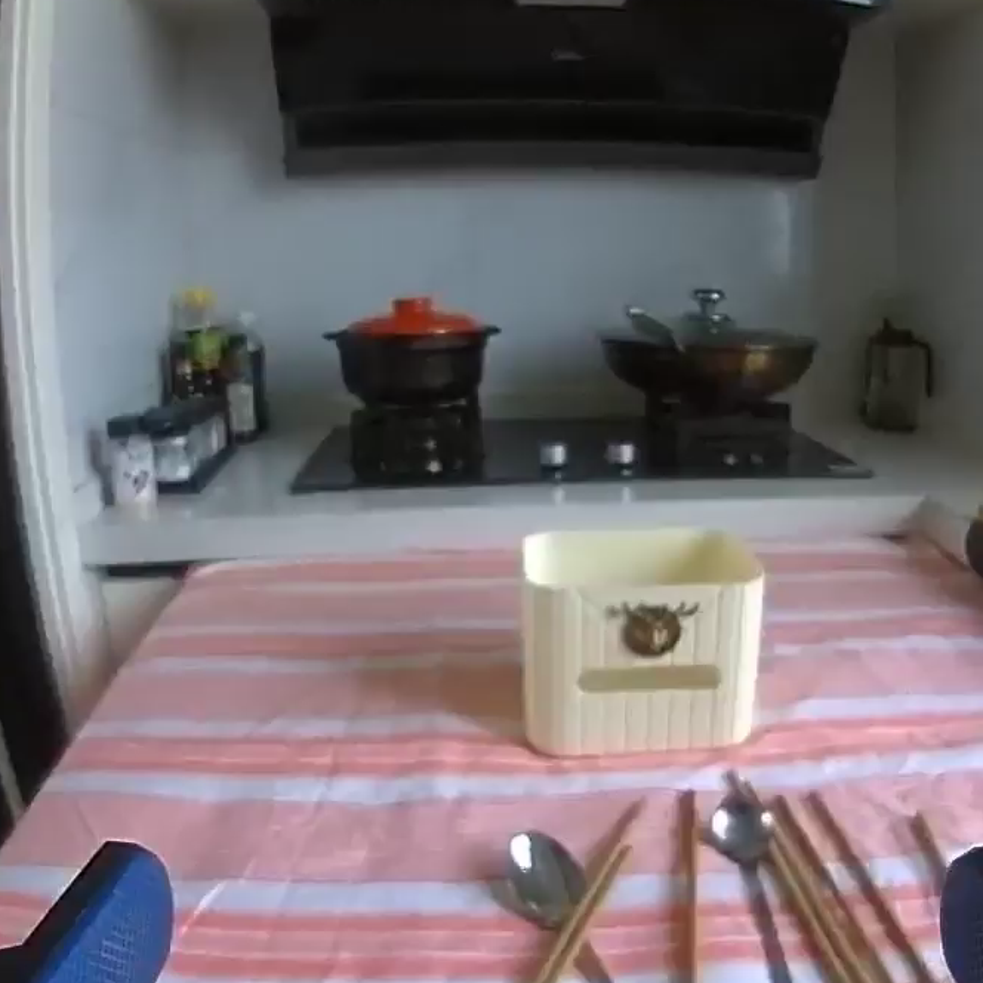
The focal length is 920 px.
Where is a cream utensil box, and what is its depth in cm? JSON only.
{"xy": [638, 629], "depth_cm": 59.6}
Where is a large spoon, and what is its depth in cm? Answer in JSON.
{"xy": [541, 890], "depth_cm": 47.2}
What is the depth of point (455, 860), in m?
0.516
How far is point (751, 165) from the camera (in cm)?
138.4
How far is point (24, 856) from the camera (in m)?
0.487
